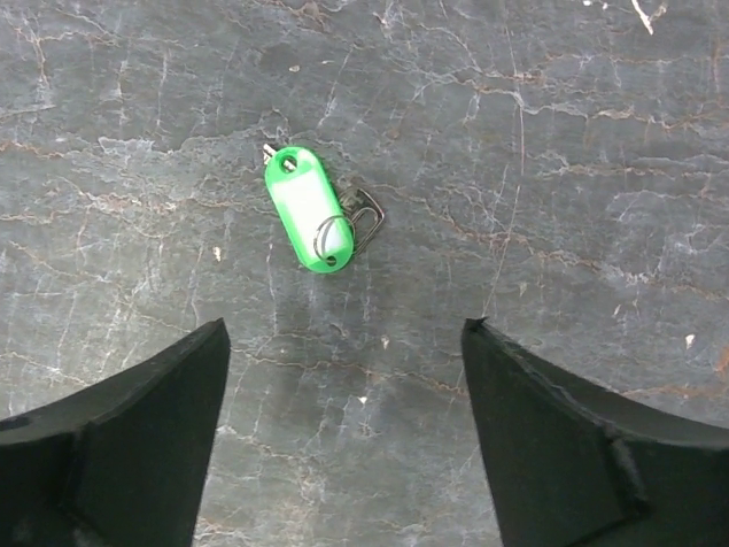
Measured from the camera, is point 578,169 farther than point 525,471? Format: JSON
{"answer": true}

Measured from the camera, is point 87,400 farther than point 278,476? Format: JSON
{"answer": false}

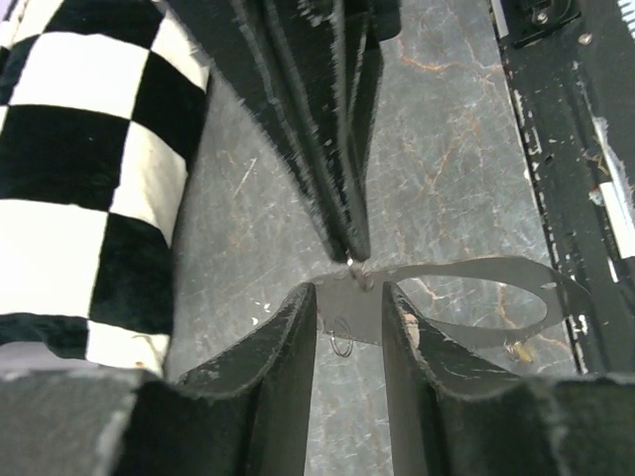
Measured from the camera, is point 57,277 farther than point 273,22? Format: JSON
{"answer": true}

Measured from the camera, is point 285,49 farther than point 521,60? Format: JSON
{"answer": false}

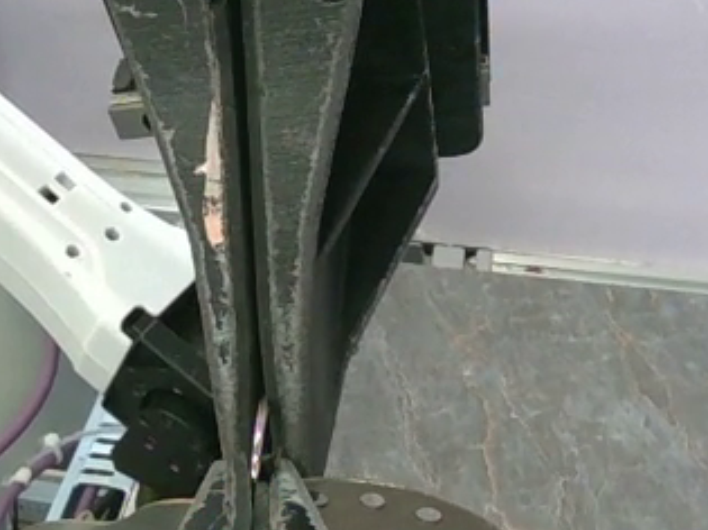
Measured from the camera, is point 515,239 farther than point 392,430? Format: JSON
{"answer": true}

